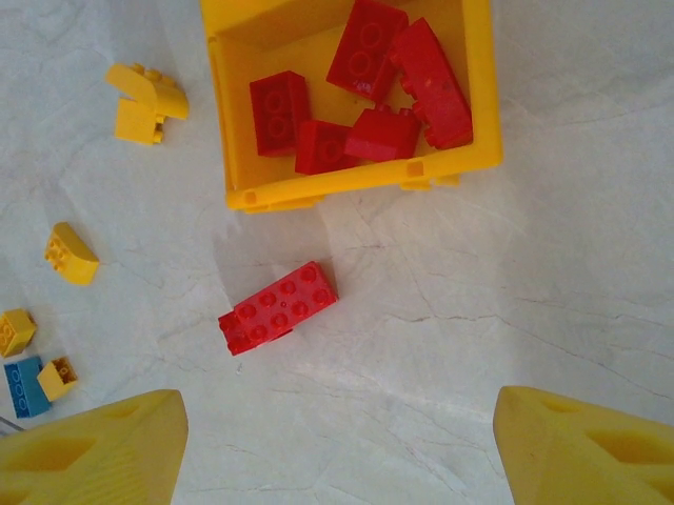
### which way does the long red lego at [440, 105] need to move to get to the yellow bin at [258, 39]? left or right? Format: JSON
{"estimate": "left"}

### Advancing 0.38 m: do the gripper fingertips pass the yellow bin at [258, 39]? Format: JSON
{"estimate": true}

